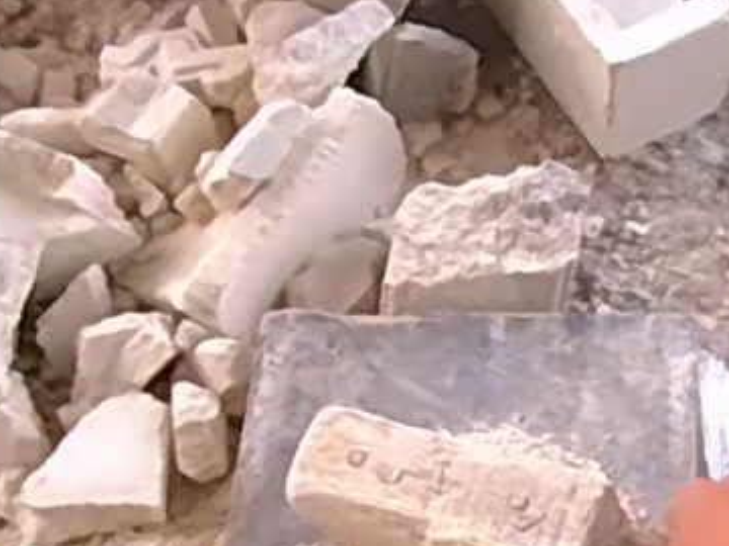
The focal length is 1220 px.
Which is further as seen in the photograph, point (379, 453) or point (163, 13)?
point (163, 13)

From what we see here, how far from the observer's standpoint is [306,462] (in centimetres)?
53.7

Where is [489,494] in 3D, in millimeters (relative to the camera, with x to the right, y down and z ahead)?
(51, 92, 503)

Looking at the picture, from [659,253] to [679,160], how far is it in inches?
2.88

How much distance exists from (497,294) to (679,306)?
0.139 metres

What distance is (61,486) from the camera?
2.287 feet

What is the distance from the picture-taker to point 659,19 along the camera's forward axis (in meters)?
0.740

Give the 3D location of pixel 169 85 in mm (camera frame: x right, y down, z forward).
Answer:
(-114, -114, 815)

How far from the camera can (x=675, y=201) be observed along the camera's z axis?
2.580 feet

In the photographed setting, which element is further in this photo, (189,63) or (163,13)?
(163,13)

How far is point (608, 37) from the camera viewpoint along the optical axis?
0.733 m

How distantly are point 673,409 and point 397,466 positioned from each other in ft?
0.614

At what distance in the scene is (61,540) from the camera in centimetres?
69.7

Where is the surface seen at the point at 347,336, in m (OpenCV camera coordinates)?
(-0.007, 0.036, 0.694)

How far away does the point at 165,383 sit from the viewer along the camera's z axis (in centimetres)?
74.1

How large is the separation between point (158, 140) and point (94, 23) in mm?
200

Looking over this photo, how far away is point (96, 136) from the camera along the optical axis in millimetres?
811

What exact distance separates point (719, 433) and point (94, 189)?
0.384 meters

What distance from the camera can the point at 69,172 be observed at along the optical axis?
74.2cm

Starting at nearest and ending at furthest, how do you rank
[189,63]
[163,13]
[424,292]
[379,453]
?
[379,453] → [424,292] → [189,63] → [163,13]

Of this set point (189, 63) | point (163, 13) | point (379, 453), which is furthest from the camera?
point (163, 13)

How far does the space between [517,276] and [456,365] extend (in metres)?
0.062

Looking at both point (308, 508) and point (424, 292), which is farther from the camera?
point (424, 292)
